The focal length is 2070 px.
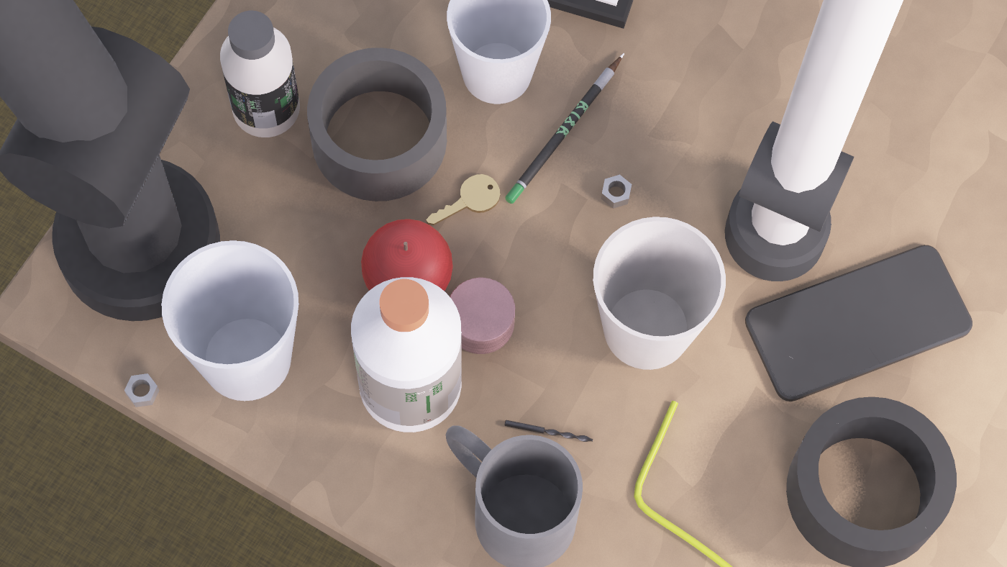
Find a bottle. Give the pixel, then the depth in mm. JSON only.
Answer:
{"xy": [408, 353], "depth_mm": 1279}

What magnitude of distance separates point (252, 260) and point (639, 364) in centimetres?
27.0

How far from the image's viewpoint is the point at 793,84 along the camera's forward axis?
149.2cm

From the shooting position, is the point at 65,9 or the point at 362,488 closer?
the point at 65,9

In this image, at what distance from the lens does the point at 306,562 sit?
2.059 meters

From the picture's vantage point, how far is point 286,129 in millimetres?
1470

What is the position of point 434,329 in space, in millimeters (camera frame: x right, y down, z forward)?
(-43, 29, 1280)

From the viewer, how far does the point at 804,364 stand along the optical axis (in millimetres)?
1407

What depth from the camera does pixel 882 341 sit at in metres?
1.414

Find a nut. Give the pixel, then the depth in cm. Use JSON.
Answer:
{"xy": [138, 381], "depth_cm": 139.5}

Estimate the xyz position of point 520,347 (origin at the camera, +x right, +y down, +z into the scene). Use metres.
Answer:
(0.012, 0.044, 1.416)

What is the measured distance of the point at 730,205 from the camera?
57.36 inches

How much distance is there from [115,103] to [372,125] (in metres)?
0.298

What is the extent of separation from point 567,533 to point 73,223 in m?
0.399

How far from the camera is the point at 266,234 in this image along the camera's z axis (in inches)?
56.80

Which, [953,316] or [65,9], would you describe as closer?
[65,9]

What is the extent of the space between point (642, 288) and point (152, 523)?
2.684 ft

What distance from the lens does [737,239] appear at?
4.635 feet

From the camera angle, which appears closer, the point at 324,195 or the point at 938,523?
the point at 938,523
